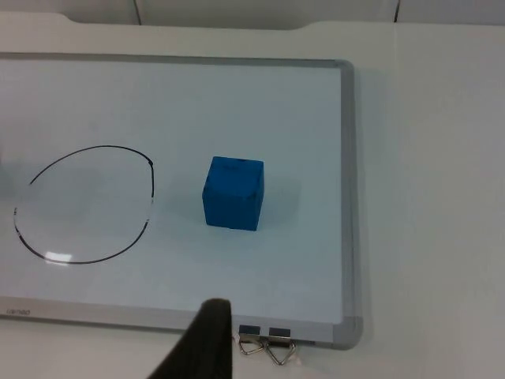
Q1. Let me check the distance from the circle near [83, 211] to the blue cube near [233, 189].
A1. 16.8 centimetres.

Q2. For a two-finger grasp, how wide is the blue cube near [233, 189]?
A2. 5.9 centimetres.

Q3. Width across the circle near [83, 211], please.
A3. 13.9 centimetres.

